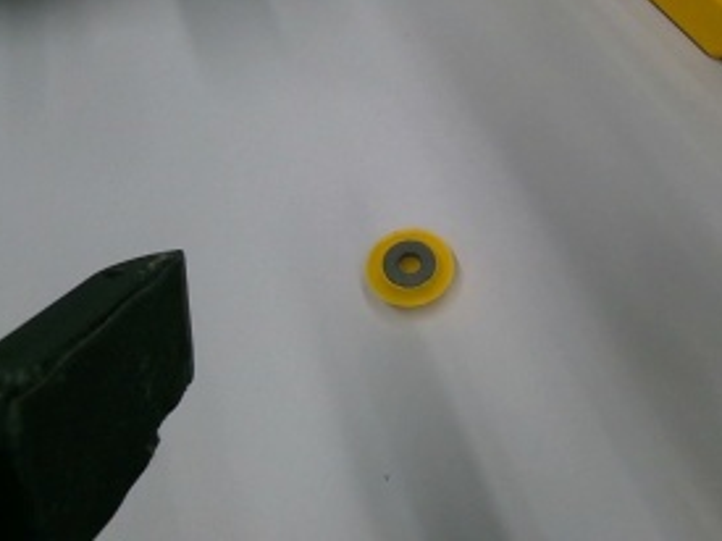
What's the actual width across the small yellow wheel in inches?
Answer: 1.2
